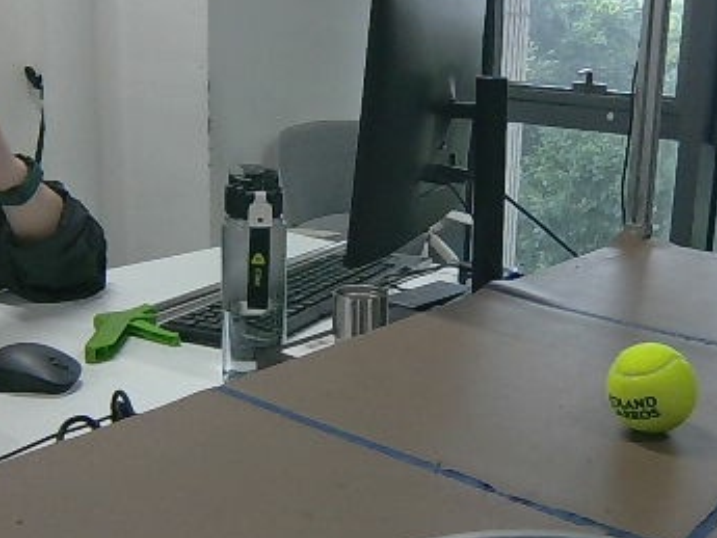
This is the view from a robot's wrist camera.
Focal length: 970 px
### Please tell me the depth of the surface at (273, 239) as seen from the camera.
Close to 104.7cm.

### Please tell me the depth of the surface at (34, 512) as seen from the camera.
Close to 60.5cm.

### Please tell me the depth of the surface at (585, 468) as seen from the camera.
Close to 65.8cm.

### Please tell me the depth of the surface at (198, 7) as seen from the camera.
Close to 235.0cm.

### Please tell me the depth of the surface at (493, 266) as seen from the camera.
Close to 126.7cm.

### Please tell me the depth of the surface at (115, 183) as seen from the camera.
Close to 264.7cm.

